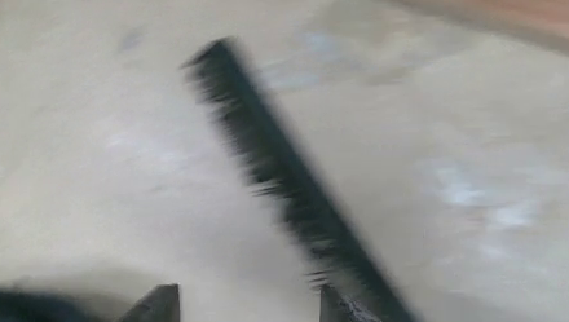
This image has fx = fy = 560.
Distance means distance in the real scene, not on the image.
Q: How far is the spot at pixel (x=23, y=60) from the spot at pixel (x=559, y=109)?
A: ~21.7cm
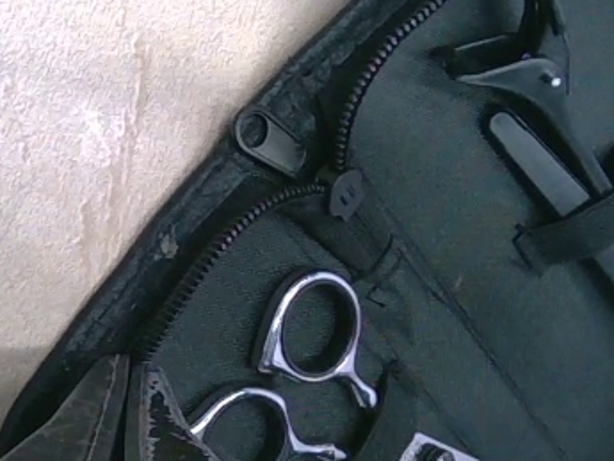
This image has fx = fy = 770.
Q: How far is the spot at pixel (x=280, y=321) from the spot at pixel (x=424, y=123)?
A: ~6.2cm
